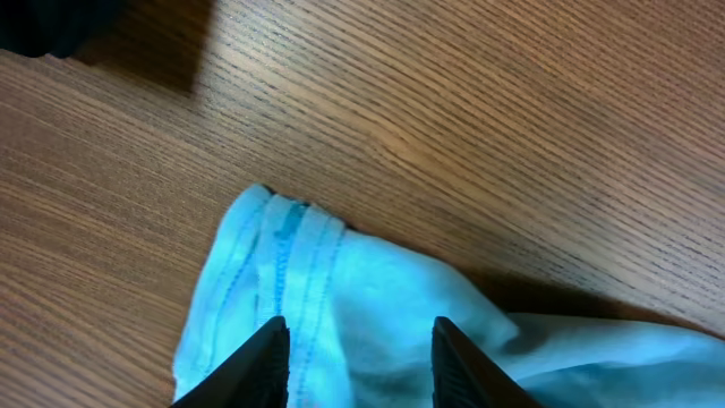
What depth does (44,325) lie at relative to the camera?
0.541 feet

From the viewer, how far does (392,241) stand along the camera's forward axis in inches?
5.80

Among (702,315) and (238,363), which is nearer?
(238,363)

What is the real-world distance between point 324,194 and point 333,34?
2.30 inches

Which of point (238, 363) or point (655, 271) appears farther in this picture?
point (655, 271)

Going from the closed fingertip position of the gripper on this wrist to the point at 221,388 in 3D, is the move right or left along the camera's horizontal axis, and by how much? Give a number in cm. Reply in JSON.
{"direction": "left", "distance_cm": 2.2}

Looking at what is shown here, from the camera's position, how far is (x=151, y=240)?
0.500ft

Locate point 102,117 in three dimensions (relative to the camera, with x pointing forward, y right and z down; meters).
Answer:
(0.141, -0.101, -0.034)

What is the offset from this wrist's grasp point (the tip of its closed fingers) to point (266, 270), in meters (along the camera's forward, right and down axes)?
(0.050, -0.037, -0.008)

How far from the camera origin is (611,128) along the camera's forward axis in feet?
0.437

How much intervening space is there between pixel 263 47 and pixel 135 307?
0.124 metres

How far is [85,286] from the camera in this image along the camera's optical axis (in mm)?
159

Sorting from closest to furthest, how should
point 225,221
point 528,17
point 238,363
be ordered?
point 238,363 → point 528,17 → point 225,221

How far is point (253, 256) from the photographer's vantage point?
0.145 metres

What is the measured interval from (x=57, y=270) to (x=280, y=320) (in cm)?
13.2

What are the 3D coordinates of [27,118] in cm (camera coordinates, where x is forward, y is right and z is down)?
(14.3, -13.2, -3.4)

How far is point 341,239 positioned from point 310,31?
0.078 metres

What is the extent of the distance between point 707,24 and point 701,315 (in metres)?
0.111

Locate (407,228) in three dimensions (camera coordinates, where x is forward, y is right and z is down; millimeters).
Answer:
(146, 17, 9)

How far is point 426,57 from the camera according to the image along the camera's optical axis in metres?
0.131

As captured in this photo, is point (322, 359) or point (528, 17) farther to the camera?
point (322, 359)

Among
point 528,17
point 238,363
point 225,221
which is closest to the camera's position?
point 238,363

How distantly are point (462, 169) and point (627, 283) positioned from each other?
8.2 centimetres

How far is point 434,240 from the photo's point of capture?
5.77 inches

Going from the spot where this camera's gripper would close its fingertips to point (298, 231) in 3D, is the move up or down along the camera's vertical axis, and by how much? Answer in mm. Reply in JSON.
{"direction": "up", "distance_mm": 23}

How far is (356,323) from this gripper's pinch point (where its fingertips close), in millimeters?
54

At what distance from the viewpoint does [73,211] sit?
151mm
